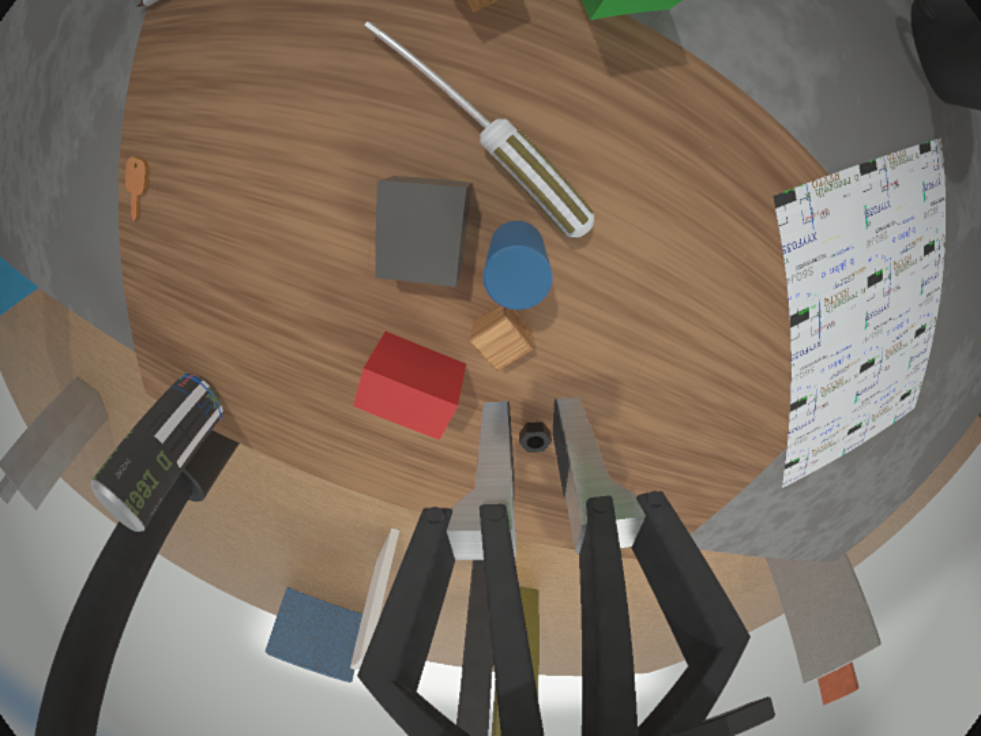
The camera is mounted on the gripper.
Input: Follow the gripper's pointing line: does it get within 30 mm of the block located at (410, 386)? Answer yes or no.
Output: No
Input: Gripper aimed at the block located at (421, 229), within 30 mm? Answer yes or no.
Output: No
Input: Check whether the can located at (157, 451) lies right of the TCP. Answer yes or no.
Output: No
Input: For alignment with the key located at (136, 181), would you move the gripper left or right?
Output: The key located at (136, 181)? left.
Input: Moving forward 40 mm along where it's aimed, does the hand stay short of the block located at (421, 229)? Answer yes or no.
Output: Yes
Input: The gripper needs to line up with the screwdriver located at (515, 157); what side-to-side move does that take? Answer in millimetres.
Output: Close to 4 mm left.
Input: Approach-axis distance from fingertips to the nut located at (537, 442), please. Answer in millimetres.
Output: 81 mm in the pointing direction.
